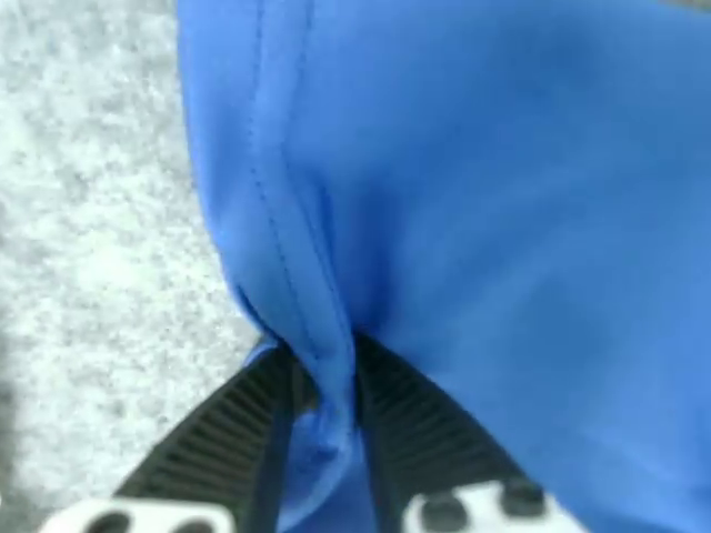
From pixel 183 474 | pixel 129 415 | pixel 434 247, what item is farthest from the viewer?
pixel 129 415

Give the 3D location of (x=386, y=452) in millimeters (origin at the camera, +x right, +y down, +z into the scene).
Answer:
(6, 33, 90)

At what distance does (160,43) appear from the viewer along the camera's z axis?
85mm

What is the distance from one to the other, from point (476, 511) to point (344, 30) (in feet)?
0.25

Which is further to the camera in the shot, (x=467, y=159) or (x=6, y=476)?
(x=6, y=476)

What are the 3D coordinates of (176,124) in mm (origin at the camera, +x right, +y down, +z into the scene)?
(-32, -26, 92)

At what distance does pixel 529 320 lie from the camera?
113 mm

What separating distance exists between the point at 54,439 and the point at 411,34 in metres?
0.13

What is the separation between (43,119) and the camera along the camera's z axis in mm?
91

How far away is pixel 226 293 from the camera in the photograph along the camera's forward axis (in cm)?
10.9

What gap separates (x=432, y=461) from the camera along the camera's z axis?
0.09m

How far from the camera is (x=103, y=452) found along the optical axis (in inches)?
5.17

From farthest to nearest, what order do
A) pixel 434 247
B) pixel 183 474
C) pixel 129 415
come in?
pixel 129 415, pixel 434 247, pixel 183 474

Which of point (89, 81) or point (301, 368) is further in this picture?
point (301, 368)

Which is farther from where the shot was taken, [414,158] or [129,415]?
[129,415]

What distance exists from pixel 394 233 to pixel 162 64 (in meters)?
0.05

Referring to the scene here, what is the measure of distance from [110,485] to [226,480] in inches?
2.96

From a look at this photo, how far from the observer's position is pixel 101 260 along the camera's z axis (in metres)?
0.10

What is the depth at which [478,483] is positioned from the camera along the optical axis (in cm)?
8.0

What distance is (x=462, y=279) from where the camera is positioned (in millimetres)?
108

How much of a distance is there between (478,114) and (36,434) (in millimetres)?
131

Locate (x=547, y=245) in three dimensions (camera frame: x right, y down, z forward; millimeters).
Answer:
(40, -4, 105)

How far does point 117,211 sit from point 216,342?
3.6 centimetres
